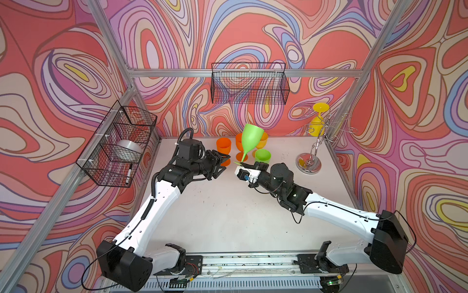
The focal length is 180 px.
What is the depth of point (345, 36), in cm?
83.0
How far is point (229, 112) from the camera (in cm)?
113.7
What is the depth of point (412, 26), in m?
0.69
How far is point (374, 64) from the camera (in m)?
0.88
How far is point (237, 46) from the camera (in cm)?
86.1
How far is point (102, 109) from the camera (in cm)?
76.0
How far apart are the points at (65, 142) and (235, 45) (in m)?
0.79
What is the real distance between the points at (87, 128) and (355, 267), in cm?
115.6
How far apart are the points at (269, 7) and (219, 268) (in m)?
1.11
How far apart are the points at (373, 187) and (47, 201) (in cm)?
127.4
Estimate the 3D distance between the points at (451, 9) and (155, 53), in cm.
111.0
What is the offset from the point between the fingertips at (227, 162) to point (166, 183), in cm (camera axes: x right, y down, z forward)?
-15.8, 4.8, -23.9
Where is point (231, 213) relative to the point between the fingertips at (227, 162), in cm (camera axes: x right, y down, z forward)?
1.5, 26.3, 15.9
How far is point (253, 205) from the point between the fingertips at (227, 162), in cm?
32.4
